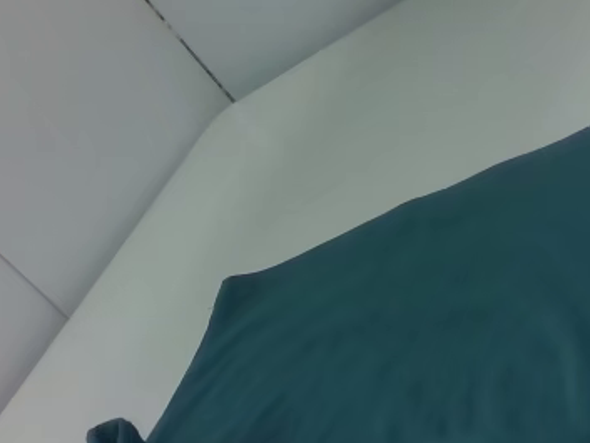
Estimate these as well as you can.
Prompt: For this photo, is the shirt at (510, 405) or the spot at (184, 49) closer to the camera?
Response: The shirt at (510, 405).

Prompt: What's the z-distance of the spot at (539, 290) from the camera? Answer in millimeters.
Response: 486 millimeters.

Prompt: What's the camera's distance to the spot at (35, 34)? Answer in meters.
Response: 1.105 meters.

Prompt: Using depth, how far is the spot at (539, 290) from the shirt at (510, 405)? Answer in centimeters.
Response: 7.4 centimeters.

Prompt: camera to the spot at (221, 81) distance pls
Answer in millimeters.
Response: 1252 millimeters.

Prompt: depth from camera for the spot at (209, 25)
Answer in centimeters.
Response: 120.2 centimeters.

